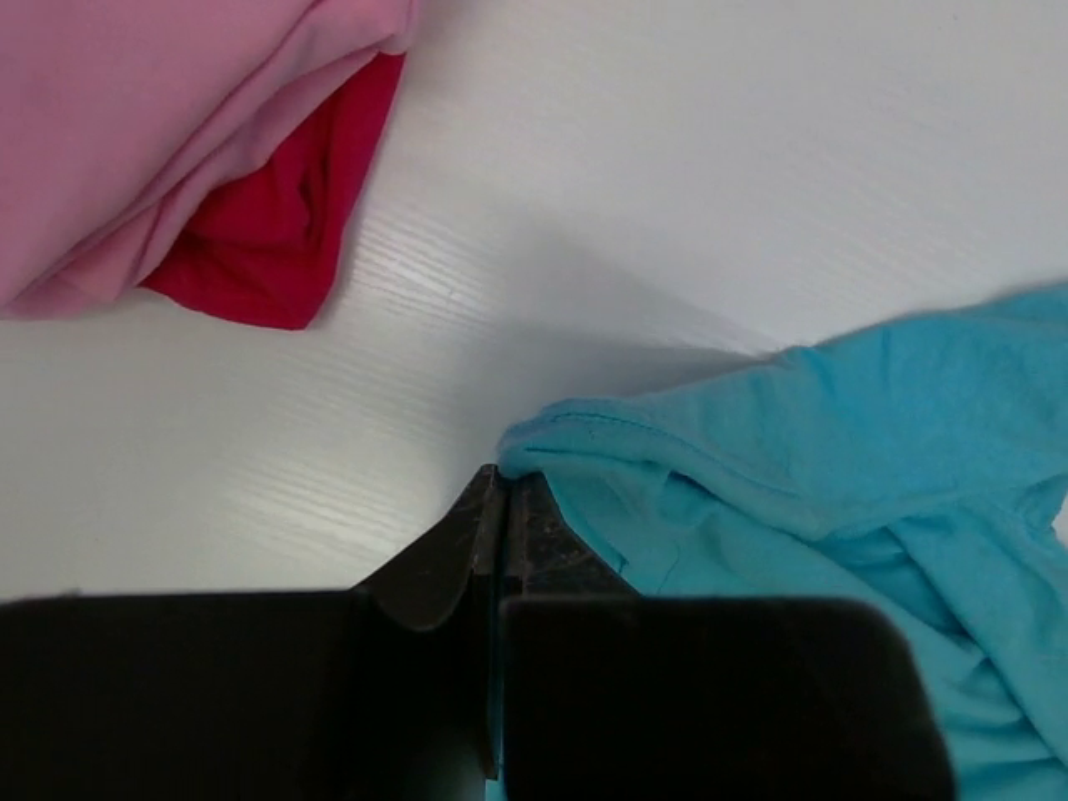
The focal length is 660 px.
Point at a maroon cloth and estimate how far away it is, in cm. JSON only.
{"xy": [254, 259], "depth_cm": 22.5}
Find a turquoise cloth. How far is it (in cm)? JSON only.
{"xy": [880, 466], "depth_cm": 25.3}
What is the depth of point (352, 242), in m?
0.241
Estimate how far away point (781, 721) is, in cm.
3.0
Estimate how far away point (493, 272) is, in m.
0.244
